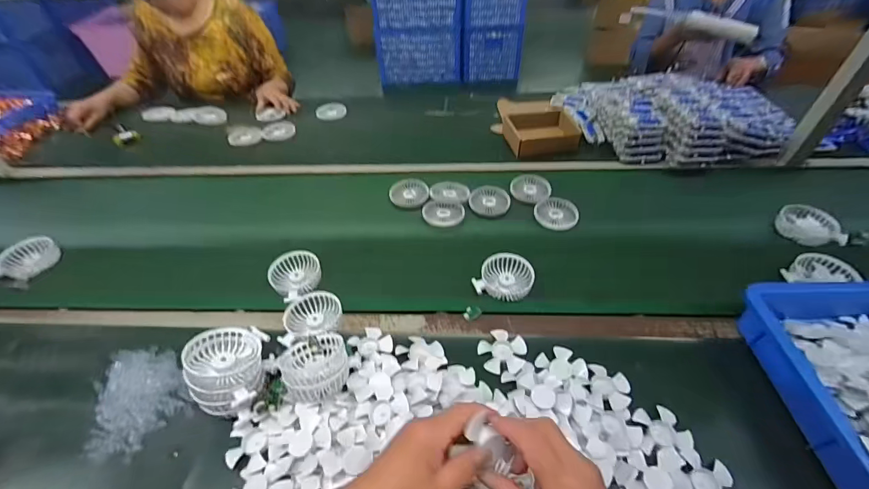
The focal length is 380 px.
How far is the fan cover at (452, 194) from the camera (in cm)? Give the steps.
Opposite edges: (429, 191), (470, 194)
Actual span ≈ 9.3 cm
Apparent span = sqrt((470 - 429)^2 + (194 - 191)^2) = 41 px
Distance from the camera = focal length * actual span / apparent span = 380 * 9.3 / 41 = 86.2 cm
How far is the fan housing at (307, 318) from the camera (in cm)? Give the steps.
Opposite edges: (283, 324), (341, 306)
Actual span ≈ 10.1 cm
Apparent span = sqrt((341 - 283)^2 + (324 - 306)^2) = 61 px
Distance from the camera = focal length * actual span / apparent span = 380 * 10.1 / 61 = 62.9 cm
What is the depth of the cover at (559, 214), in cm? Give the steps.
Opposite edges: (533, 214), (579, 214)
Actual span ≈ 9.8 cm
Apparent span = 579 - 533 = 46 px
Distance from the camera = focal length * actual span / apparent span = 380 * 9.8 / 46 = 81.0 cm
